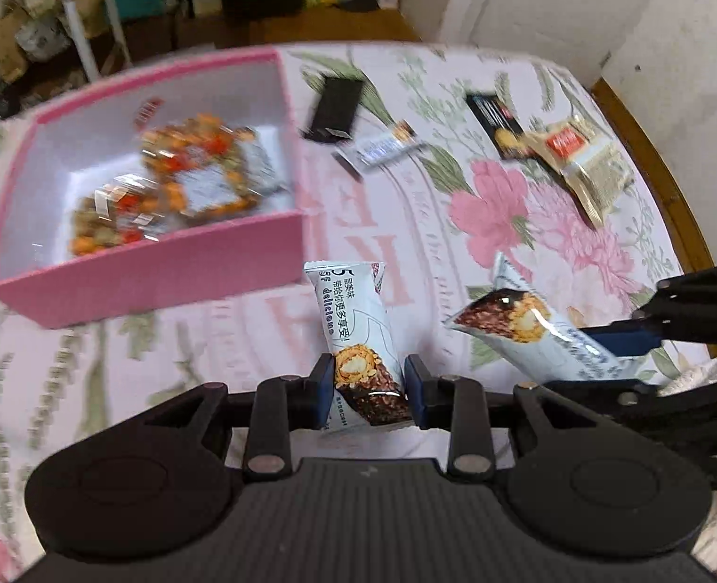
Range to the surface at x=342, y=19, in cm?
125.5

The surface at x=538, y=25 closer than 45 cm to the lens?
no

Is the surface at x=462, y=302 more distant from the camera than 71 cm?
no

